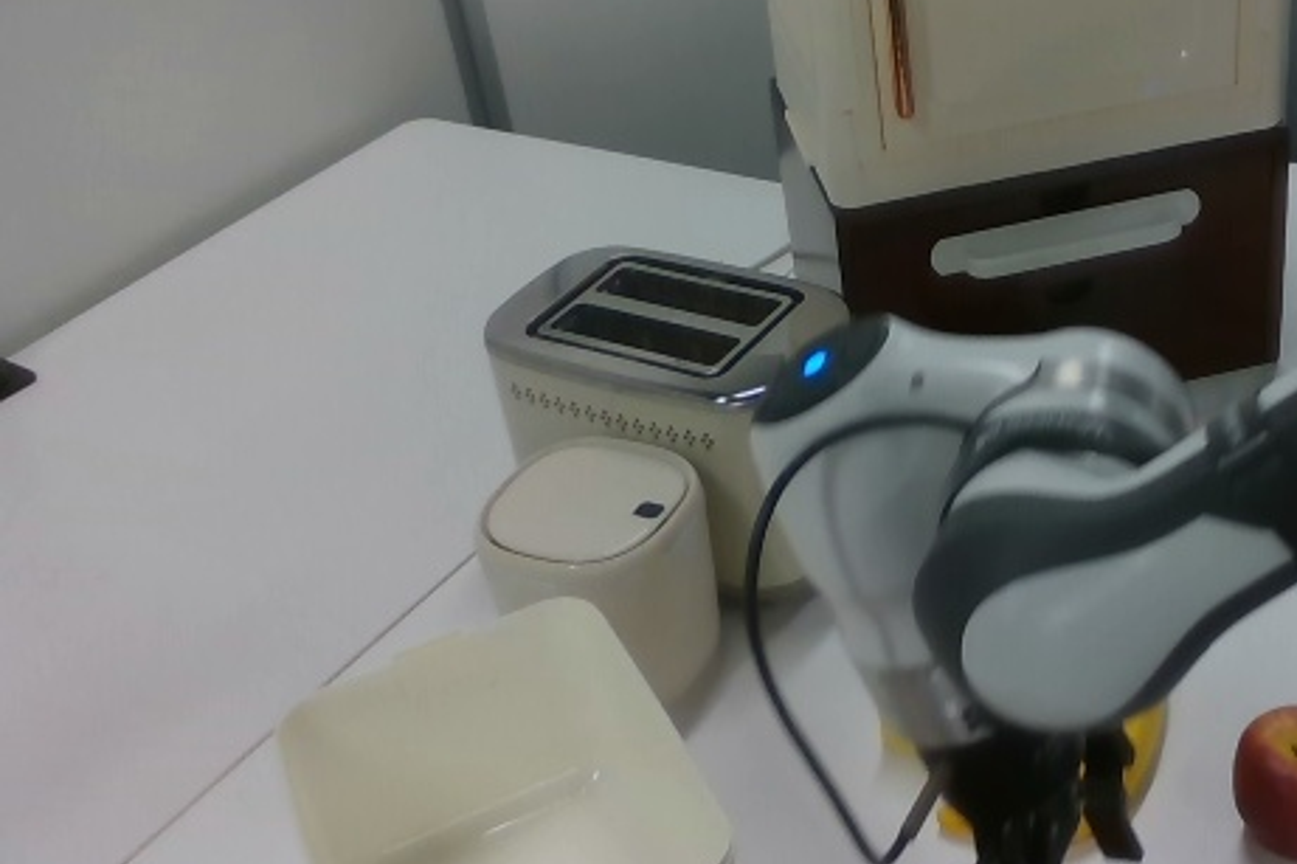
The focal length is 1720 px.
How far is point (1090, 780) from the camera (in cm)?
82.7
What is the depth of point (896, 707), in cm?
74.4
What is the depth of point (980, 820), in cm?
77.5
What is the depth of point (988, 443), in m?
0.66
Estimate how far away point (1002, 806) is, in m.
0.77
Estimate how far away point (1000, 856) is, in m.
0.78
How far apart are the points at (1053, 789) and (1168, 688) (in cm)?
17.3
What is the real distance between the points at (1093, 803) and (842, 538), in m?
0.26
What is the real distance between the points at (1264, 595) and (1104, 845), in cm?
34.2
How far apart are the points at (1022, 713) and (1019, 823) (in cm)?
19.1
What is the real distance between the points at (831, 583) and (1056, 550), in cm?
15.1
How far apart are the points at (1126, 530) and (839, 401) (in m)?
0.14
